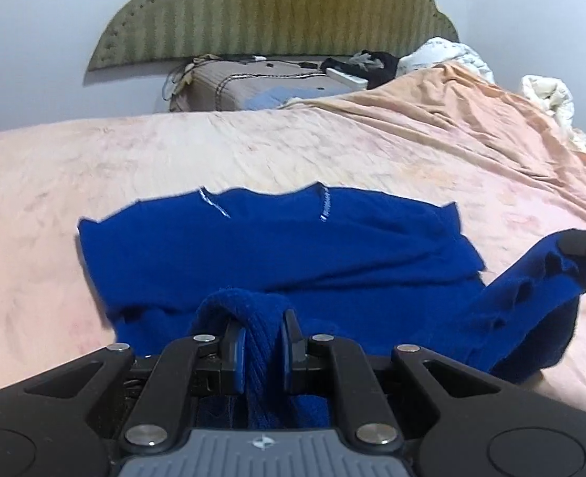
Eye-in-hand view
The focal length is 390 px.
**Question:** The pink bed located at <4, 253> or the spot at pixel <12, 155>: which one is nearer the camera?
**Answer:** The pink bed located at <4, 253>.

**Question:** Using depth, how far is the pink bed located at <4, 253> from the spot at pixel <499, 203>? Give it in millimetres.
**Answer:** 733 mm.

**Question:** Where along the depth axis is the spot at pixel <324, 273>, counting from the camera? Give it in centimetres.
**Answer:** 40.3 cm.

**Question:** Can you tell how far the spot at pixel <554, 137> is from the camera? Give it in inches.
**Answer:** 30.8 in.

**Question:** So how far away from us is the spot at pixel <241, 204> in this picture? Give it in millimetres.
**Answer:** 506 mm.

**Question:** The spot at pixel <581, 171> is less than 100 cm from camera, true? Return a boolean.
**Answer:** True

